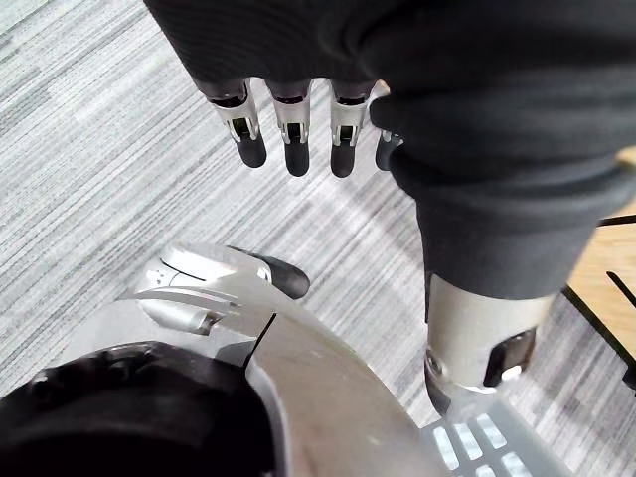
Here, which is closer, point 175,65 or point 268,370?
point 268,370

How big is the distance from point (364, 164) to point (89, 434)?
59.3 cm

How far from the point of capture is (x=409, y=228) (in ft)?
2.030

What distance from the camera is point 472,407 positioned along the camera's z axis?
96 millimetres

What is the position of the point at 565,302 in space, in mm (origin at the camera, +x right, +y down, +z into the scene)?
(530, 122, 665)

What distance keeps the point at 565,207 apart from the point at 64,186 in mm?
679

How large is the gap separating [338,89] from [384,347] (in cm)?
53.7

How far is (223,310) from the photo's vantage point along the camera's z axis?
5.90 inches

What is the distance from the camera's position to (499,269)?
0.216 ft

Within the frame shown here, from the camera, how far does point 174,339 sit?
0.128 metres

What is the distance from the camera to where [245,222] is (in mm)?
562

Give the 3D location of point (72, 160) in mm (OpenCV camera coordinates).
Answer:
(-440, -151, 518)

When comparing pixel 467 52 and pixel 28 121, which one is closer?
pixel 467 52

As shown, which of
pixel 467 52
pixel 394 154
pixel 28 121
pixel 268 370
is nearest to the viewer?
pixel 467 52

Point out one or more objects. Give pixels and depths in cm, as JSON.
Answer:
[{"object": "grey floor", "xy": [88, 150], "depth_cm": 52.5}]

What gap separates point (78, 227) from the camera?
510mm

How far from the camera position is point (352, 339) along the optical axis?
0.574m

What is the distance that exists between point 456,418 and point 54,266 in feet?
2.086
